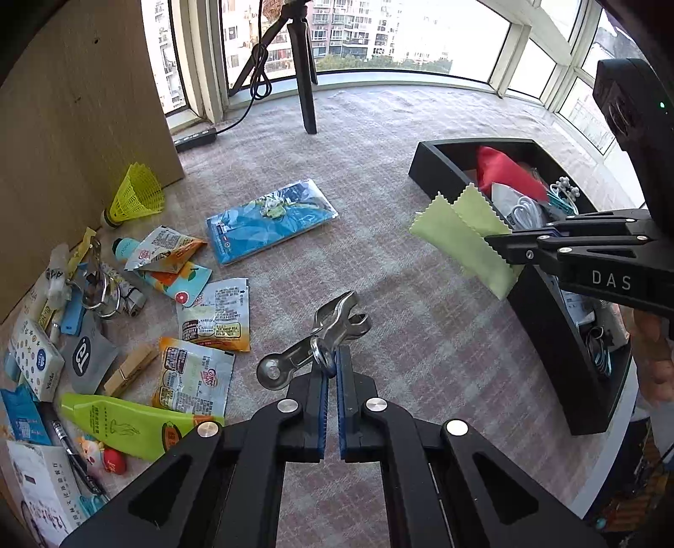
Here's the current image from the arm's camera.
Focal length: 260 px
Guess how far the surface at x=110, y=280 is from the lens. 16.2 centimetres.
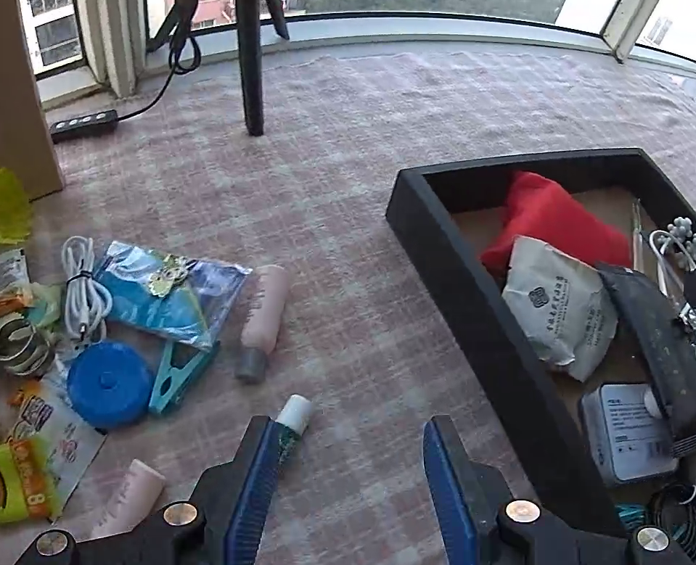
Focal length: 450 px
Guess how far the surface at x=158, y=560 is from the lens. 5.9 centimetres.
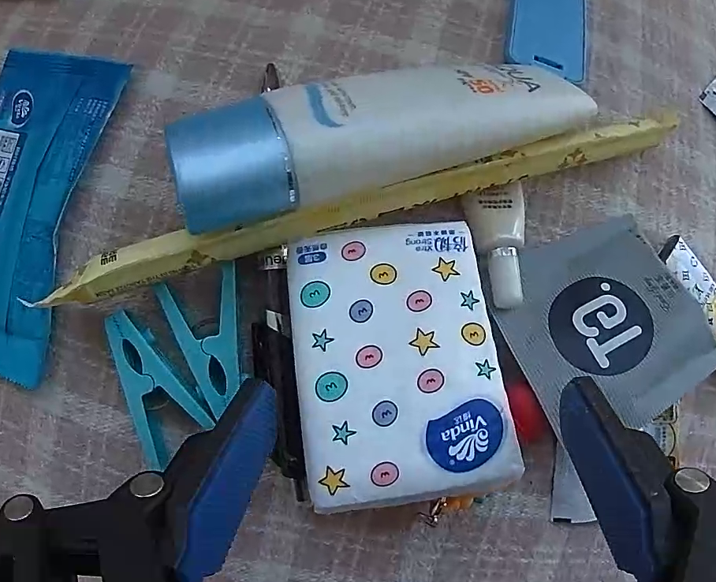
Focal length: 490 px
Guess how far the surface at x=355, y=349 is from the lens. 12.0 centimetres.
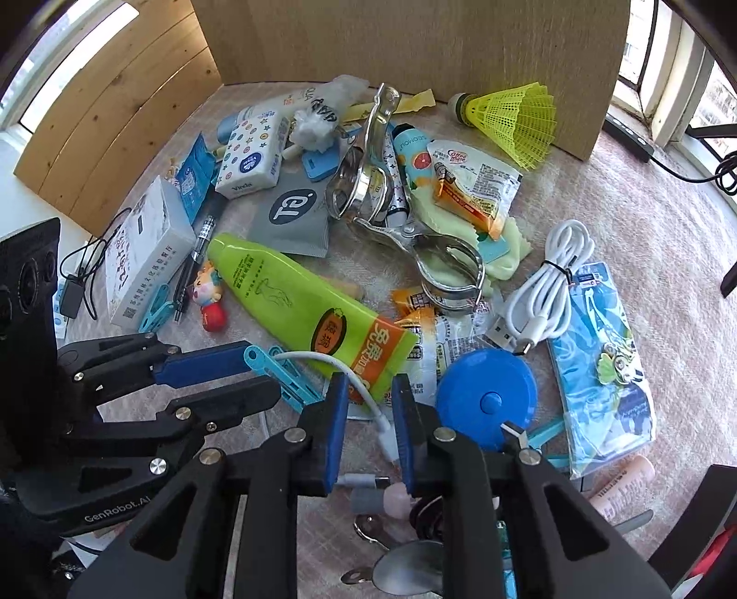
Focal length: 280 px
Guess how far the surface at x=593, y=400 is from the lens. 9.7 centimetres.
